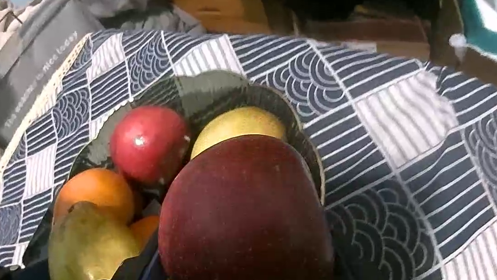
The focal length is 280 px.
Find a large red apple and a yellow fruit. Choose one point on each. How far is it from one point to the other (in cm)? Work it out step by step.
Large red apple: at (243, 232), depth ≈ 7.6 cm
Yellow fruit: at (243, 120), depth ≈ 17.9 cm
Gap across the image ≈ 4.6 cm
Depth gap = 17.9 - 7.6 = 10.3 cm
Total distance = √(gap across the image² + depth gap²) = √(4.6² + 10.3²) = 11.3 cm
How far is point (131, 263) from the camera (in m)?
0.09
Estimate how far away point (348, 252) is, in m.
0.09
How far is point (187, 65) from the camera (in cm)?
29.7
